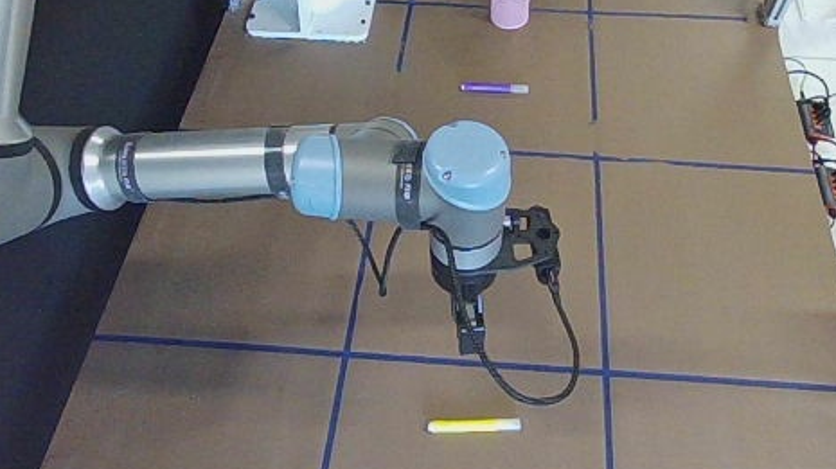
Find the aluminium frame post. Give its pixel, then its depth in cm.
(772, 11), 141.0 cm
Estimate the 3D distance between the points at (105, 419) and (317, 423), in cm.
31.1
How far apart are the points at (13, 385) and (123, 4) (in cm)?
65.9
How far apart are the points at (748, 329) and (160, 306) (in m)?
0.936
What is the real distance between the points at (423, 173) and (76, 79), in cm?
79.9
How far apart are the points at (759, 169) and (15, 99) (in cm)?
113.1
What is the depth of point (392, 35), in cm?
142.4
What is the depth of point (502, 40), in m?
1.412
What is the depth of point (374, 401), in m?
0.982
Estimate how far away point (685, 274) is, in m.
1.101
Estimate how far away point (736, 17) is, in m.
1.460
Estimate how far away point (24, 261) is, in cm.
99.6
